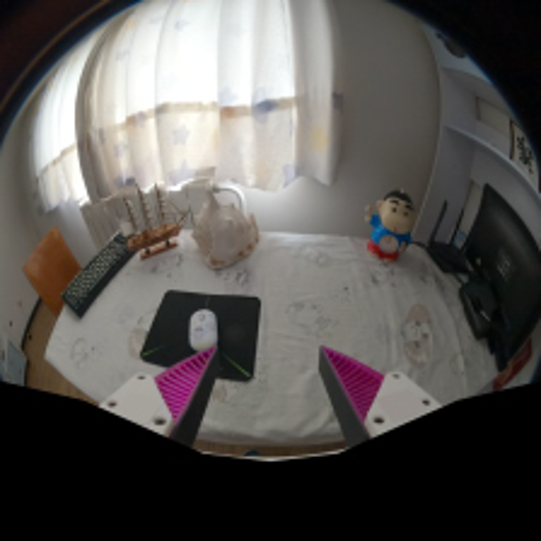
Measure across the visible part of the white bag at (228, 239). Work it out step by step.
Physical size ≈ 17.5 cm
Edge pixels: (197, 222), (250, 251)
Size in pixels = √((250 - 197)² + (251 - 222)²) = 60 px
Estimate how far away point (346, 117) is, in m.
0.60
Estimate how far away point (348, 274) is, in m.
0.57
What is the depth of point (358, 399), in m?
0.08
